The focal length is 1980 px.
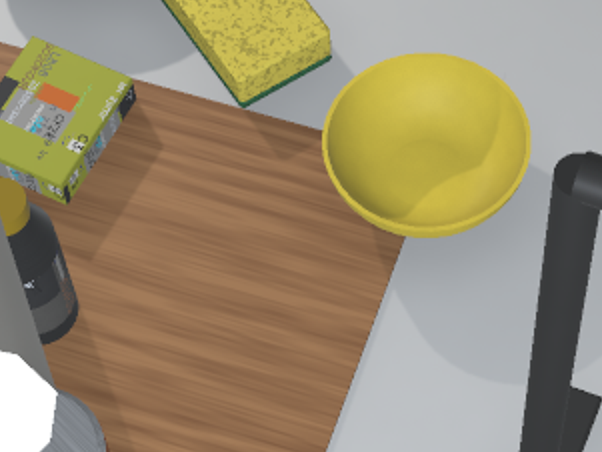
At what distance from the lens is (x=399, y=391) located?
3.792 feet

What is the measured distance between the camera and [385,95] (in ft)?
4.027

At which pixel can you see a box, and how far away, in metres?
(51,119), 1.226 metres

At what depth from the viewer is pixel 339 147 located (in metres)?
1.208

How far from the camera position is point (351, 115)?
1.217m

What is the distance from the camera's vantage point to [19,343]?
16.12 inches

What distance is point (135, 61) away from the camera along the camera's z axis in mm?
1278

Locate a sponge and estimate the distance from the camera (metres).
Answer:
(243, 15), 1.252 metres

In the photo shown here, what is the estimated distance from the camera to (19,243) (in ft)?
3.571

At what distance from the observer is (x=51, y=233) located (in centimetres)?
110.8
